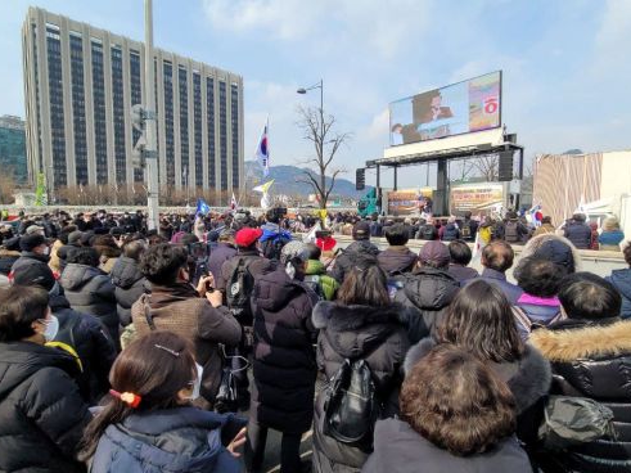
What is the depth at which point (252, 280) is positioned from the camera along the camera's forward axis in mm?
3732

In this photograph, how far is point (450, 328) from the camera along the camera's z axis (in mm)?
1901

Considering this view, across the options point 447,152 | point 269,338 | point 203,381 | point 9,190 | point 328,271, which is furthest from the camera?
point 9,190

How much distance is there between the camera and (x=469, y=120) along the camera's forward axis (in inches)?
1165

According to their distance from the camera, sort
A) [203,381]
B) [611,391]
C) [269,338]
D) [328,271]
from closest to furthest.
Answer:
1. [611,391]
2. [203,381]
3. [269,338]
4. [328,271]

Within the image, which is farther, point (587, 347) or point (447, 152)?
point (447, 152)

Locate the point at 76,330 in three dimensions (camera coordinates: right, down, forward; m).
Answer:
(-1.53, 0.61, 2.62)

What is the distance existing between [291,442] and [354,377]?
1315 millimetres

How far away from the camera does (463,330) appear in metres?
1.84

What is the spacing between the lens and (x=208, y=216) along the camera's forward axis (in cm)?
1907

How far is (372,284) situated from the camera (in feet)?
7.84

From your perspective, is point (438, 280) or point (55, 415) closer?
point (55, 415)

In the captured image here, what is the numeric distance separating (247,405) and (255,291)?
171cm

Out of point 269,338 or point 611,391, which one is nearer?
point 611,391

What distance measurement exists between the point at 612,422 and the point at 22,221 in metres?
15.7

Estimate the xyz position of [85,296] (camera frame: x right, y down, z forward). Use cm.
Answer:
(-226, 59, 403)

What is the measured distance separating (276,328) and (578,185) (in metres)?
23.3

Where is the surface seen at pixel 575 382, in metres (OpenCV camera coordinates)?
(1.16, 0.65, 1.76)

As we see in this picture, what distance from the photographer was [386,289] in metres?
2.44

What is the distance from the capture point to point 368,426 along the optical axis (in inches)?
79.0

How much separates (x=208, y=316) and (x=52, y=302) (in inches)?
44.6

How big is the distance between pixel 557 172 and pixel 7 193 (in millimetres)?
71220

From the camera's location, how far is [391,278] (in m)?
4.20
